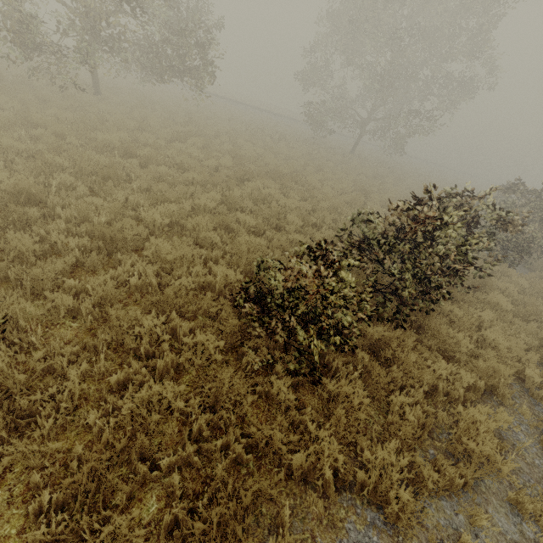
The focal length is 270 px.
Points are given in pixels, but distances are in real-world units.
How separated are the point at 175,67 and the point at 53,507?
20578 mm

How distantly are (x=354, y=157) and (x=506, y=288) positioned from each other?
2002 centimetres

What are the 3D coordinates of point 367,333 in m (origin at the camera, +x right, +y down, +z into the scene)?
(1.90, 1.23, 5.36)

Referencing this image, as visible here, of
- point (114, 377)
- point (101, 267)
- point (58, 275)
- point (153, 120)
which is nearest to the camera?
point (114, 377)

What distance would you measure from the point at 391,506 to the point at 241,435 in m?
1.89

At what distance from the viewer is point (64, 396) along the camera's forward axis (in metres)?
2.88

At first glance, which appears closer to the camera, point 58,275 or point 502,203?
point 58,275

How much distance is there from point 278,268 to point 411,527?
11.1ft

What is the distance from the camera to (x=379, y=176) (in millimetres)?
21906

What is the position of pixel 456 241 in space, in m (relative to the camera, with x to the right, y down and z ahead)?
(3.47, -0.56, 5.08)

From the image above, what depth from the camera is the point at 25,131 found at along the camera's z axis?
8711mm

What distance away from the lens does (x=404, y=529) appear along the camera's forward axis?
2.99 metres

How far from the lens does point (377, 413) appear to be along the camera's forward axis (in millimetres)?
4477

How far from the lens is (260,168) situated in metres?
13.7

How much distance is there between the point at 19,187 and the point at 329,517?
7.92 m

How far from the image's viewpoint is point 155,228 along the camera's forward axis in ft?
21.2

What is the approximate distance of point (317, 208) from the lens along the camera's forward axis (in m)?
11.1

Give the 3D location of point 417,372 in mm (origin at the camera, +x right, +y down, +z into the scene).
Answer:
(2554, 1755, 4738)

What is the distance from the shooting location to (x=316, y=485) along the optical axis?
10.3ft

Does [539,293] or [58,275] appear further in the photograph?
[539,293]

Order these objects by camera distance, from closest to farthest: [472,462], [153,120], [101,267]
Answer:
[472,462]
[101,267]
[153,120]

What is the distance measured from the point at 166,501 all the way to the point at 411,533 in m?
2.78

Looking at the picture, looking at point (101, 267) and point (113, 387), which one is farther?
point (101, 267)
